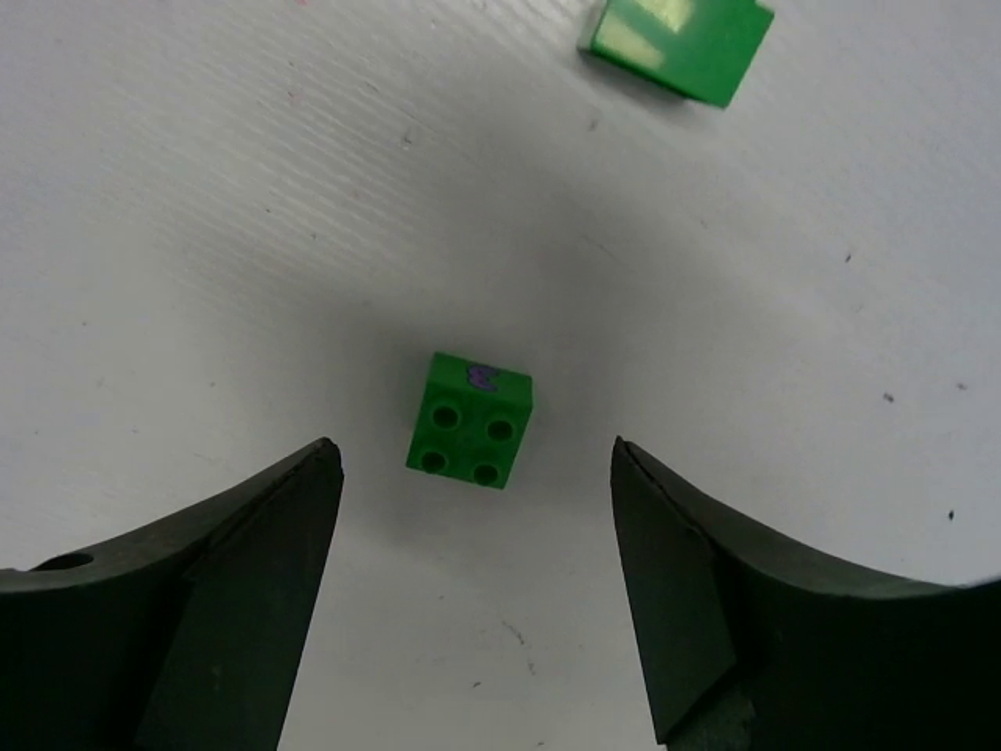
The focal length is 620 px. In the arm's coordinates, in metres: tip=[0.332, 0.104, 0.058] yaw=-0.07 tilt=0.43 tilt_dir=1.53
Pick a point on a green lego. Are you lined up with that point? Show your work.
Green lego: pixel (693, 47)
Spot straight below the gripper: (480, 397)
Offset right in the image ≈ 0.044 m
Offset up in the image ≈ 0.088 m
Image right, in the arm's axes = (cos(yaw), sin(yaw)) = (cos(-0.07), sin(-0.07)) = (0.998, -0.070)
Image up, in the arm's axes = (-sin(yaw), cos(yaw)) = (0.070, 0.998)
Move = offset right · image right + offset up · image up = 0.044 · (0.998, -0.070) + 0.088 · (0.070, 0.998) = (0.050, 0.085) m
Goal = tip + move = (0.332, 0.104) + (0.050, 0.085) = (0.382, 0.189) m
Length of the move = √(0.050² + 0.085²) = 0.099 m
Lined up (within 0.02 m)? 0.099 ≥ 0.02, so no
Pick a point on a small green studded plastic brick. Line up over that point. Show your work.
Small green studded plastic brick: pixel (474, 415)
Spot straight below the gripper: (480, 397)
Offset right in the image ≈ -0.002 m
Offset up in the image ≈ -0.005 m
Image right, in the arm's axes = (cos(yaw), sin(yaw)) = (cos(-0.07), sin(-0.07)) = (0.998, -0.070)
Image up, in the arm's axes = (-sin(yaw), cos(yaw)) = (0.070, 0.998)
Move = offset right · image right + offset up · image up = -0.002 · (0.998, -0.070) + (-0.005) · (0.070, 0.998) = (-0.002, -0.005) m
Goal = tip + move = (0.332, 0.104) + (-0.002, -0.005) = (0.330, 0.099) m
Length of the move = √((-0.002)² + (-0.005)²) = 0.005 m
Lined up before the move (within 0.02 m)? 0.005 < 0.02, so yes
